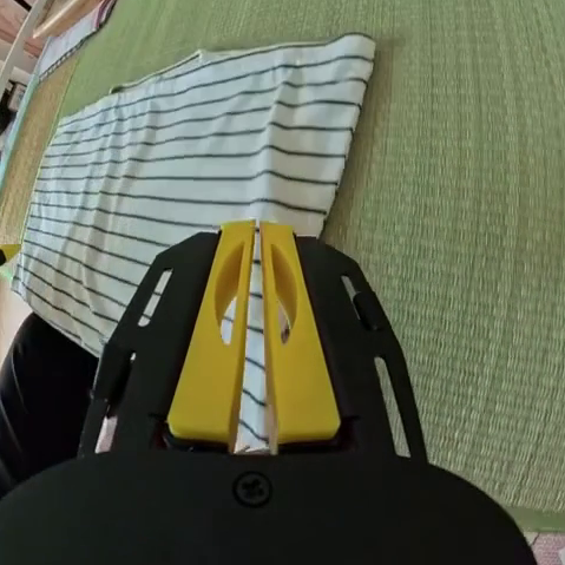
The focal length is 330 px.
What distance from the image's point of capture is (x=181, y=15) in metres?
0.428

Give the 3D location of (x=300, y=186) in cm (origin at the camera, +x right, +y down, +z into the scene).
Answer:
(1.6, -8.3, 28.4)

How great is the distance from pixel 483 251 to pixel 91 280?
1.481 feet

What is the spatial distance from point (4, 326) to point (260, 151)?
2.873 m

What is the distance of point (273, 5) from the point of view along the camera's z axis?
0.337 metres

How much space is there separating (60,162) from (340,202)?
0.562 meters

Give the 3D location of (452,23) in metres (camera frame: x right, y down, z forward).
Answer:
(0.172, -0.240, 0.234)

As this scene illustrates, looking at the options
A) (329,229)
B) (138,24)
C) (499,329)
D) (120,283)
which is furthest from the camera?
(138,24)

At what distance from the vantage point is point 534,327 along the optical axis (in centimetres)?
20.0

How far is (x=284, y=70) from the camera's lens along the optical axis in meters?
0.299

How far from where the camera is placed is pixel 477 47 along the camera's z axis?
22.4 centimetres

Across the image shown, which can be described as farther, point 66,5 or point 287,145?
point 66,5

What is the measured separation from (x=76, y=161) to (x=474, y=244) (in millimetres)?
612

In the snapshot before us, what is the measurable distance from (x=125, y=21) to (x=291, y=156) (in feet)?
1.970

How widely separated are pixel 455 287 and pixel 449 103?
0.155m

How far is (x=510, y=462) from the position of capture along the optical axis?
193 millimetres

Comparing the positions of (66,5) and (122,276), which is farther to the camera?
(66,5)

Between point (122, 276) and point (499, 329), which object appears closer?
point (499, 329)

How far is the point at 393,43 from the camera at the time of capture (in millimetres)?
263

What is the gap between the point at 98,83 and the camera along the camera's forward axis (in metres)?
0.530

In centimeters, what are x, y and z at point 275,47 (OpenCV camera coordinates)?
(-0.4, -26.4, 31.8)

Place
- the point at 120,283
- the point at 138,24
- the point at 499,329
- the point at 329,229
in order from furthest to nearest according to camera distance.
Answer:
the point at 138,24
the point at 120,283
the point at 329,229
the point at 499,329

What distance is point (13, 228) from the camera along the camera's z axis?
64.2 centimetres
